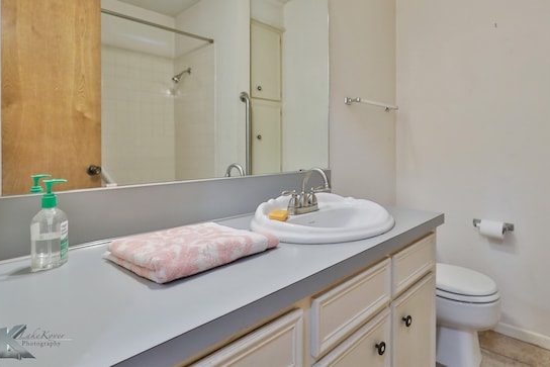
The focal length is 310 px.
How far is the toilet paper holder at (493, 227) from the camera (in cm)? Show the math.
Opposite edges: (472, 223), (513, 230)
Physical size ≈ 23.1 cm
Size in pixels = sqrt((513 - 472)^2 + (230 - 223)^2) = 42 px
Distance = focal length * physical size / size in pixels = 310 * 23.1 / 42 = 170.5 cm
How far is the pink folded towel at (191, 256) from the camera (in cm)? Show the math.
Opposite edges: (116, 264), (272, 234)
Physical size ≈ 35.4 cm
Size in pixels = sqrt((272 - 116)^2 + (264 - 234)^2) = 159 px
Distance = focal length * physical size / size in pixels = 310 * 35.4 / 159 = 69.0 cm
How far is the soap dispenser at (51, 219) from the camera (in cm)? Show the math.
Opposite edges: (49, 179), (49, 269)
Physical size ≈ 20.2 cm
Size in pixels = 269 - 179 = 90 px
Distance = focal length * physical size / size in pixels = 310 * 20.2 / 90 = 69.6 cm
